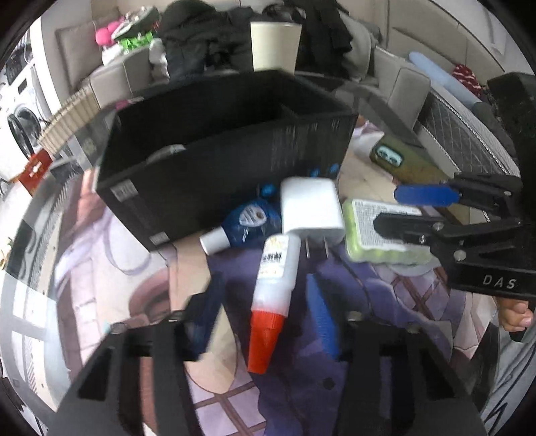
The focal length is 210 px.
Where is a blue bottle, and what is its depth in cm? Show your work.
Pixel: (248, 226)
Endpoints: (228, 215), (252, 247)
Size in the image = √((252 − 228)² + (247 − 215)²) = 40 px
Actual size ≈ 2.7 cm
Distance from the camera = focal length × actual size ÷ size in the image = 210 × 2.7 ÷ 40 = 14.2 cm
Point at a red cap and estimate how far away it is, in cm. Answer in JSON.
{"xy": [267, 324], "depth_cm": 10.1}
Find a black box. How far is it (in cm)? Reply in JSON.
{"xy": [248, 130], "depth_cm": 10.1}
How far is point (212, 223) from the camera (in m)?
0.149
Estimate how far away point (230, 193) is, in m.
0.133
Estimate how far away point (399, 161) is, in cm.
19.4
